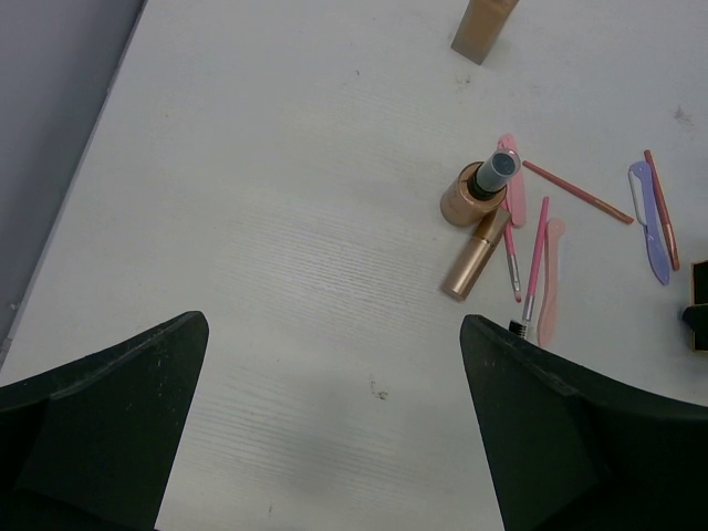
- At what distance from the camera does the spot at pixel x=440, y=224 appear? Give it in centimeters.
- around 35.1 centimeters
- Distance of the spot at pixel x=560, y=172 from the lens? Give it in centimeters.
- around 36.1 centimeters
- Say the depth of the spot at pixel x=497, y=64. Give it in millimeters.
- around 373 millimeters
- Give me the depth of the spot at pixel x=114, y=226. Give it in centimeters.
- around 34.1 centimeters
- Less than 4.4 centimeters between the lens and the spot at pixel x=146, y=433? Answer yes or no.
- no
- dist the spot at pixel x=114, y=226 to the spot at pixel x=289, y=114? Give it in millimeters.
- around 167 millimeters
